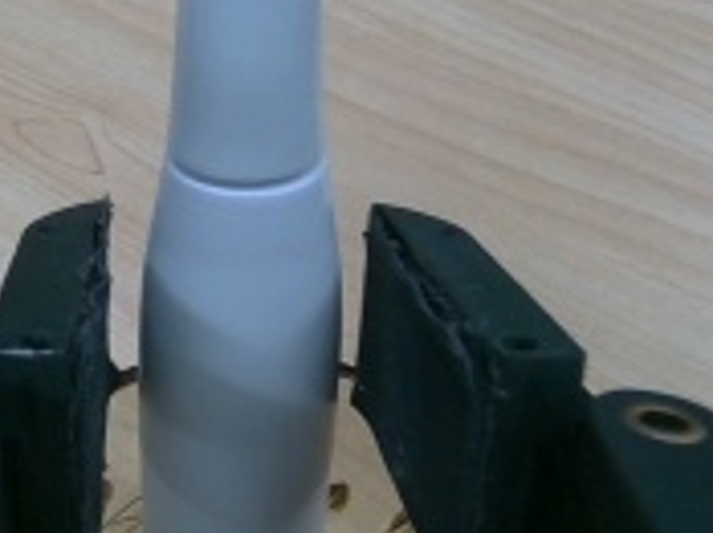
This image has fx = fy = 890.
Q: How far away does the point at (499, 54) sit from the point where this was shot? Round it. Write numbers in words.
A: Thirty centimetres.
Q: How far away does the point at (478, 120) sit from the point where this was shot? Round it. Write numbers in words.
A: Twenty-eight centimetres.
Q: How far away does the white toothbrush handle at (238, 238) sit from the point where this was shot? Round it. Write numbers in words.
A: Eight centimetres.
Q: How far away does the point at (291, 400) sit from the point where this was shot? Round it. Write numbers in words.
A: Nine centimetres.
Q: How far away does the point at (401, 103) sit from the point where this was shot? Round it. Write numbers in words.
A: Twenty-eight centimetres.
